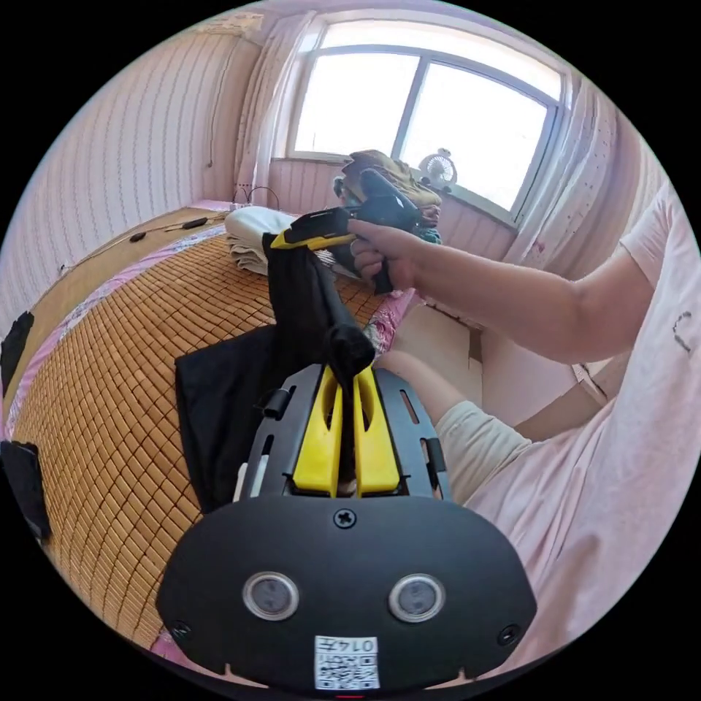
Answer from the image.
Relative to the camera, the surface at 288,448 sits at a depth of 7 centimeters.
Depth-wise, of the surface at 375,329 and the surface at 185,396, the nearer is the surface at 185,396.
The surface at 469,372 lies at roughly 156 centimeters from the camera.
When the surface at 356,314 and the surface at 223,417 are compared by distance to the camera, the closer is the surface at 223,417.
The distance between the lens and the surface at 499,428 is 30 centimeters.
